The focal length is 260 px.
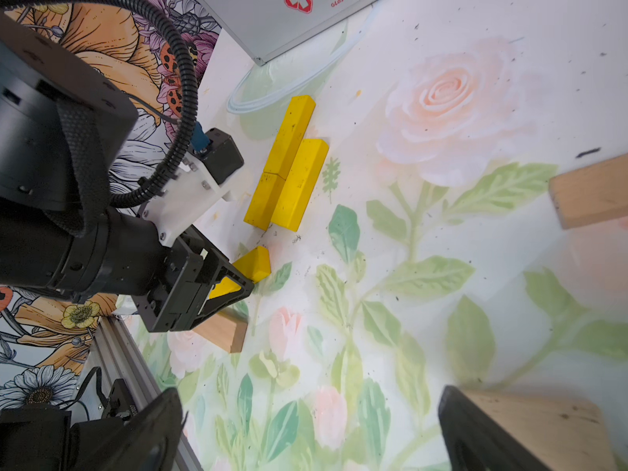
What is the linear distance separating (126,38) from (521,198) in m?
0.69

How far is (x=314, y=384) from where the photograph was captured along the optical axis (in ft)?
0.70

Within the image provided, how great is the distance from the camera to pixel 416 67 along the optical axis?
240mm

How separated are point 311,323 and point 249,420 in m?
0.11

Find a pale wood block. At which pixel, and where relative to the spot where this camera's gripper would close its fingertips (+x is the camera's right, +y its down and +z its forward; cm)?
(225, 330), offset (-9.4, 4.1, 18.4)

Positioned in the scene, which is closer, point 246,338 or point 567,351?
point 567,351

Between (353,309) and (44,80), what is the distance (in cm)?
21.3

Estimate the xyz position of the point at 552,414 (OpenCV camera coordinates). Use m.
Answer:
(0.111, 0.077, 0.121)

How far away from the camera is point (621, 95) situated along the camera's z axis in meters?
0.15

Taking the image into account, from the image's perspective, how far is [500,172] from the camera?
0.18 m

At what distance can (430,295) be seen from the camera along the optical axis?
7.07 inches

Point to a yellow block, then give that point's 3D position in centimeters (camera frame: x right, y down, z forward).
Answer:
[255,263], at (-6.3, 2.9, 28.0)

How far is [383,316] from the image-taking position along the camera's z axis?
0.20m

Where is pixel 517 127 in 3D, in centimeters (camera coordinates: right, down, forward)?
(13.3, -6.5, 17.8)

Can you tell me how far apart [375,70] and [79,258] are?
289 mm

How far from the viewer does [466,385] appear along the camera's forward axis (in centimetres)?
15.4

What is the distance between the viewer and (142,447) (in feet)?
0.23

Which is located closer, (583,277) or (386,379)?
(583,277)

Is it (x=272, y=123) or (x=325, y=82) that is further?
(x=272, y=123)
